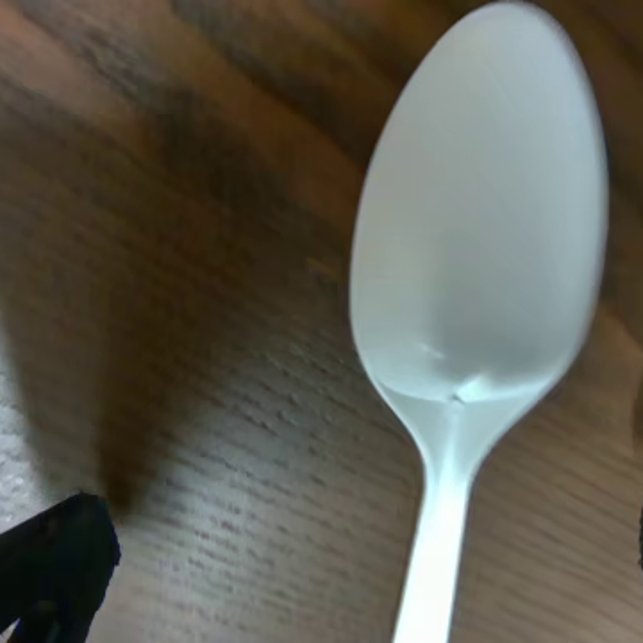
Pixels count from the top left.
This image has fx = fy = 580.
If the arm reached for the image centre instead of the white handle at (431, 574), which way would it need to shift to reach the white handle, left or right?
right

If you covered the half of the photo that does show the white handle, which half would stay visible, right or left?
left

